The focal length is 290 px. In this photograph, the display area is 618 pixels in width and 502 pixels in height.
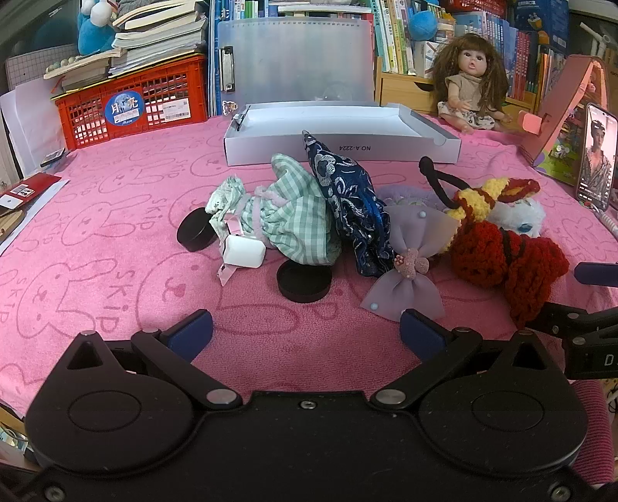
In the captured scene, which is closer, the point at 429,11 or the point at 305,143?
the point at 305,143

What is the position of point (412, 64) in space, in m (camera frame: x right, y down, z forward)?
(0.254, -0.436, 0.570)

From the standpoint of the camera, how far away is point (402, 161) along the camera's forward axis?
0.33 m

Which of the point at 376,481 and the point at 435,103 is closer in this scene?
the point at 376,481

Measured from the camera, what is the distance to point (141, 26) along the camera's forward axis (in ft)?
1.22

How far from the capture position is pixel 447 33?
0.48 metres

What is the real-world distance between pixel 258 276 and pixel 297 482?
14.8 centimetres

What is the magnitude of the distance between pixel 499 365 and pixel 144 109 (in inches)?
25.94

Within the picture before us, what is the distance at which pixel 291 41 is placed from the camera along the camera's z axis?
1.536ft

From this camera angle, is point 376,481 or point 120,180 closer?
point 376,481

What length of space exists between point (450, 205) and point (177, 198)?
0.782ft

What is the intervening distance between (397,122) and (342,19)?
253 mm

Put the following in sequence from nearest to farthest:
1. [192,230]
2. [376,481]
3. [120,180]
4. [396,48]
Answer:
[376,481] → [192,230] → [120,180] → [396,48]

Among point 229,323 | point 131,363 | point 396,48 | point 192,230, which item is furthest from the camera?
point 396,48

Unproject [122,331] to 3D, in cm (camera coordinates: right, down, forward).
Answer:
(-11.1, 5.3, 14.2)

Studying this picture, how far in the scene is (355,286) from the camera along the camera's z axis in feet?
0.57

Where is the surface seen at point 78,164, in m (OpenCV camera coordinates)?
(-0.417, -0.143, 0.386)

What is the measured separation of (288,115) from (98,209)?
0.35 m

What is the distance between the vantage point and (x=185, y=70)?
17.80 inches

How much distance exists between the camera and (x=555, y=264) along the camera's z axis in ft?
0.41

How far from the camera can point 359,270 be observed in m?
0.16

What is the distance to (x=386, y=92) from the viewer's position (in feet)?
1.83

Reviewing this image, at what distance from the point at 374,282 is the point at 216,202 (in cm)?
11.4
